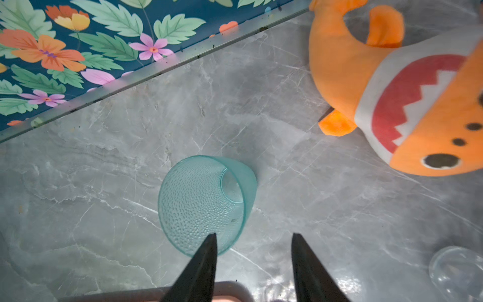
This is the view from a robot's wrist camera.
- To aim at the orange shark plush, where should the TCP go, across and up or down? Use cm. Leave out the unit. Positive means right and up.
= 13.2, 6.2
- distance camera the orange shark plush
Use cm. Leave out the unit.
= 14.3
